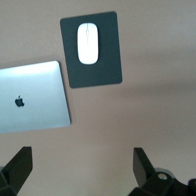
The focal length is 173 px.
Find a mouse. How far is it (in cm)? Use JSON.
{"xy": [88, 43], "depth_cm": 48.5}
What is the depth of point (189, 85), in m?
0.524
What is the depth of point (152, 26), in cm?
48.7
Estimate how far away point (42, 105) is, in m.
0.551
